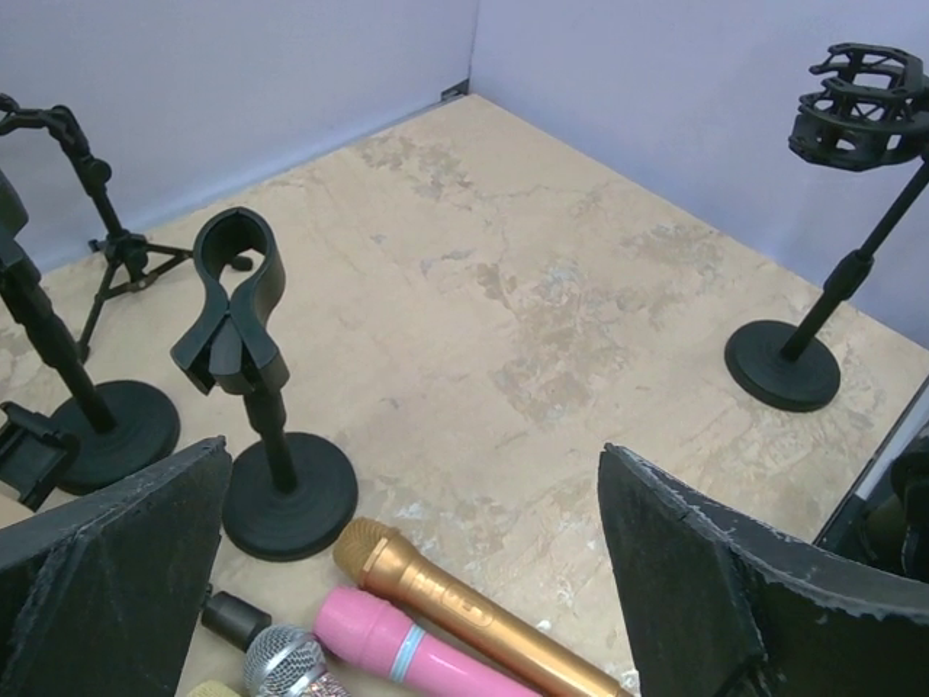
### Estimate how much forward motion is left before the fingertips draw level with the gold metal microphone near 381,559. A rough figure will do.
4 inches

### Advance the TCP 1 inch along its approach direction: would it remain short of the pink microphone near 367,632?
yep

### Is it a move to the right to line the TCP up with the gold metal microphone near 381,559?
nope

